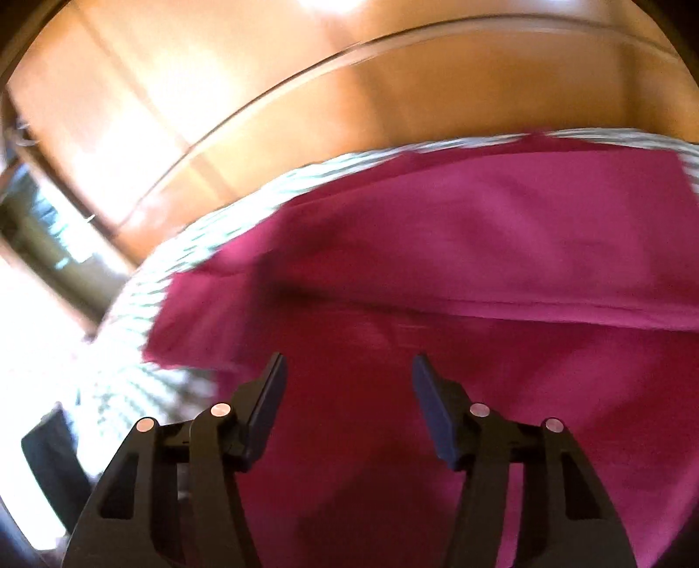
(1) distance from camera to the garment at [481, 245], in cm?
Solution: It's about 14.3 cm away.
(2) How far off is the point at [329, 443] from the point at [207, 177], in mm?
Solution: About 574 mm.
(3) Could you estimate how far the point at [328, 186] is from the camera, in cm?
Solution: Close to 27.1 cm.
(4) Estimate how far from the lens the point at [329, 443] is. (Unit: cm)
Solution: Around 13.9 cm.
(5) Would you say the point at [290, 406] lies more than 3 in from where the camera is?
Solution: yes
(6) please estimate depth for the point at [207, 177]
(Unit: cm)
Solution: Somewhere near 49.4 cm.
